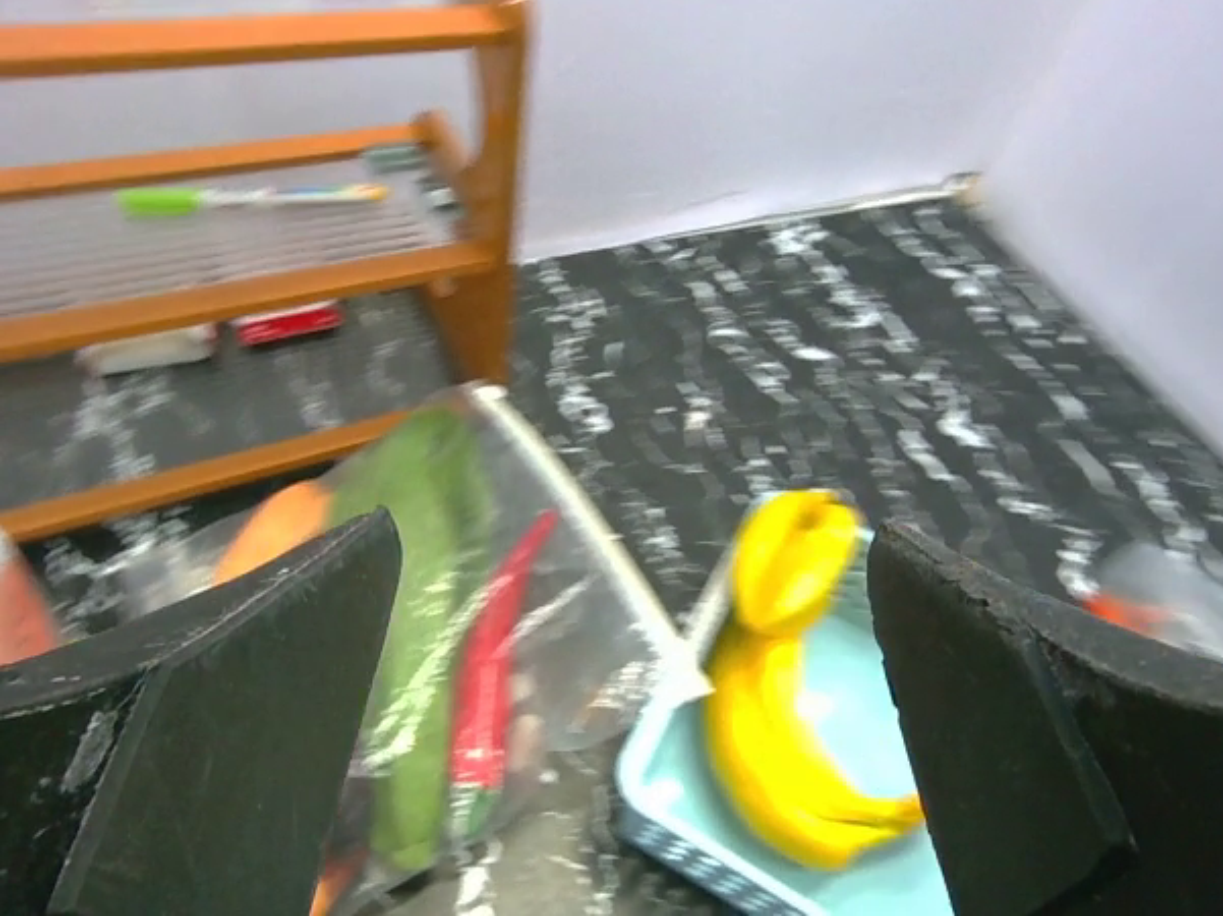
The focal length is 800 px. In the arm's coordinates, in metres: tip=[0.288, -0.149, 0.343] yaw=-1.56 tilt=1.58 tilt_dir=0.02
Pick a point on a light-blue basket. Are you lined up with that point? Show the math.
Light-blue basket: at (729, 874)
Going straight down, the gripper lands at: (499, 892)
Gap right in the image: about 0.099 m
Gap up in the image: about -0.001 m
Image right, in the arm's axes = (cos(yaw), sin(yaw)) = (cos(-1.56), sin(-1.56)) = (0.011, -1.000)
Image up, in the arm's axes = (-sin(yaw), cos(yaw)) = (1.000, 0.011)
Move = gap right * image right + gap up * image up = 0.099 * (0.011, -1.000) + (-0.001) * (1.000, 0.011) = (0.000, -0.099) m
Goal = tip + move = (0.288, -0.149) + (0.000, -0.099) = (0.288, -0.248) m
Length of the move = sqrt(0.000^2 + (-0.099)^2) = 0.099 m
Lined up (within 0.02 m)? 0.099 >= 0.02, so no
